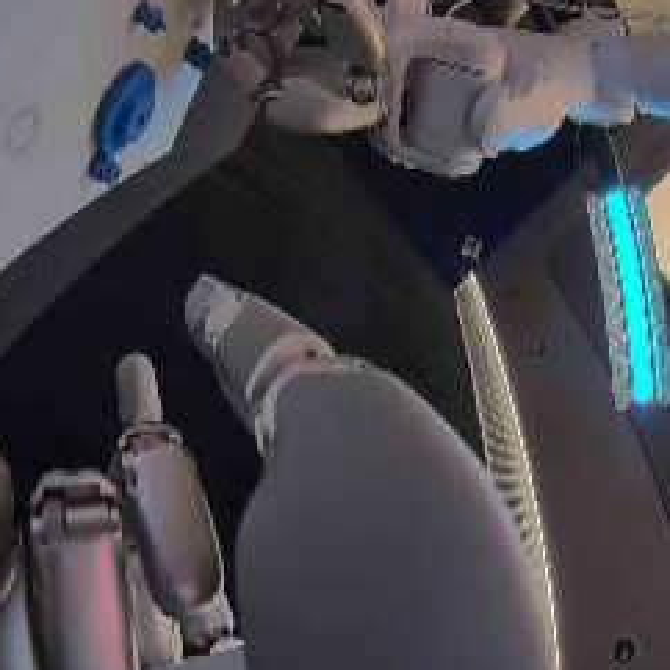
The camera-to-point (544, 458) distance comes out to 1.7 m.
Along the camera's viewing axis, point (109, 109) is 0.2 m out.
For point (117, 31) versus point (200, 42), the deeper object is point (200, 42).
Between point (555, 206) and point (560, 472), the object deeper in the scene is point (555, 206).
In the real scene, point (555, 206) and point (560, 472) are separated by 1.6 m, point to point.
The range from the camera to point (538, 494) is 1.6 m.
